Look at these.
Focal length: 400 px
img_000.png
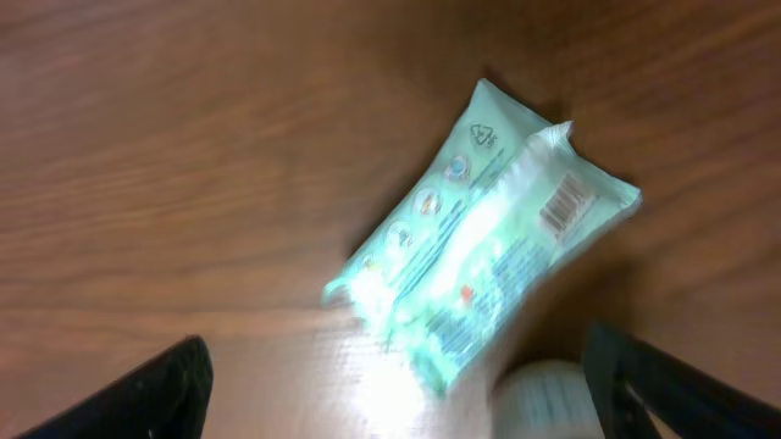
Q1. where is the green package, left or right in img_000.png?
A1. right

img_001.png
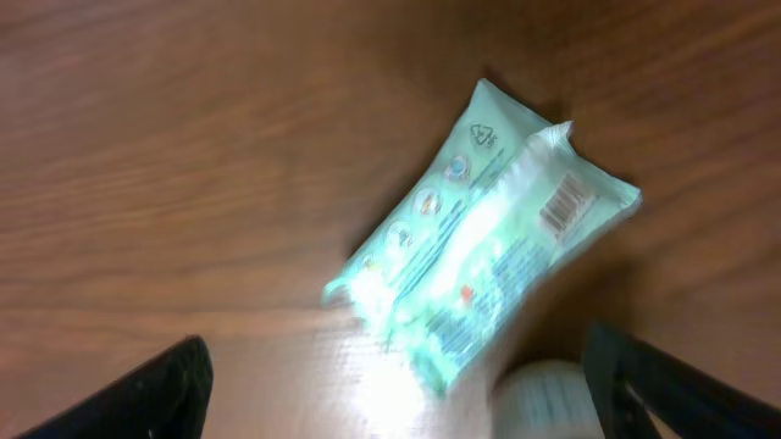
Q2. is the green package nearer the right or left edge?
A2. right

